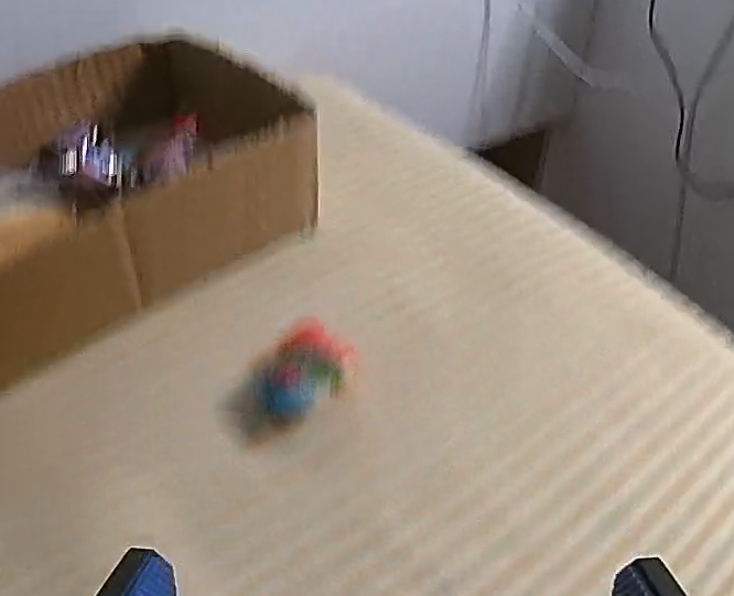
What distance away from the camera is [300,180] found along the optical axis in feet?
1.025

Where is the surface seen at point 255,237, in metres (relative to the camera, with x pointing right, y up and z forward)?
(-0.052, 0.029, 0.315)

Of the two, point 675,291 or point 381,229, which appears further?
point 675,291

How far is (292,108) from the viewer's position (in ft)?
1.007

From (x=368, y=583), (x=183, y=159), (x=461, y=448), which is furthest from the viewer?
(x=183, y=159)

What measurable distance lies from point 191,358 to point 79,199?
0.095m

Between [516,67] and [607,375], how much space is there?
1.441 ft

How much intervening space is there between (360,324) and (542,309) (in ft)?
0.266

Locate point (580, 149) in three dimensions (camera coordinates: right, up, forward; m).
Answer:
(0.233, 0.169, 0.714)

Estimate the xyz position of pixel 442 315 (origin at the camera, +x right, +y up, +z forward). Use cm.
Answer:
(3.2, -0.7, 29.1)

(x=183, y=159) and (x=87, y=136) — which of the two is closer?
(x=183, y=159)

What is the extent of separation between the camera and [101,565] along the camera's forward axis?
20.0 cm

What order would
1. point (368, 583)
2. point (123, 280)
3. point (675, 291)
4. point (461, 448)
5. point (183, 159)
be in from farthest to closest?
1. point (675, 291)
2. point (183, 159)
3. point (123, 280)
4. point (461, 448)
5. point (368, 583)

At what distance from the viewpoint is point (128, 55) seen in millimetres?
382

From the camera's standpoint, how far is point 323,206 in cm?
35.1

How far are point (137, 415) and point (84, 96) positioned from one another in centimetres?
22.8

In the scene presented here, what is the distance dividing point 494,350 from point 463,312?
0.025 m

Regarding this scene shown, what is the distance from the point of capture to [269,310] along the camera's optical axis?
0.292m

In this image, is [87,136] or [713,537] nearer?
[713,537]

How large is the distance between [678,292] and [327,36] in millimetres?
443

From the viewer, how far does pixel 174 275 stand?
29.5 cm

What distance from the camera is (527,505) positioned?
0.727 ft

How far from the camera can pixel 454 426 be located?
0.247 m
